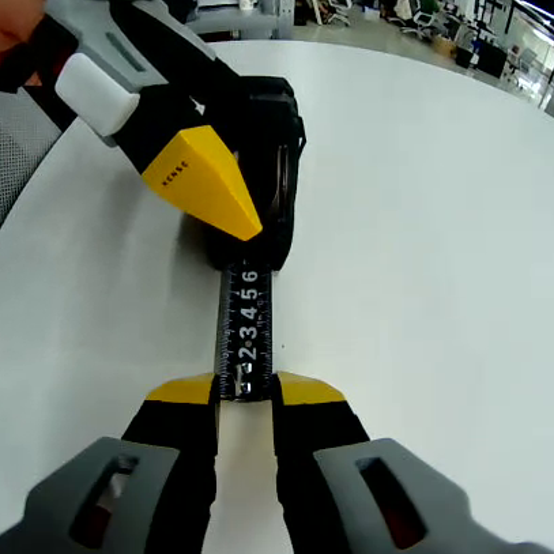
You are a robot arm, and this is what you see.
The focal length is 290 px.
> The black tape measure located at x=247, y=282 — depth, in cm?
14.0
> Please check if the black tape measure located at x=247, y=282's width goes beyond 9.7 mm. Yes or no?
yes
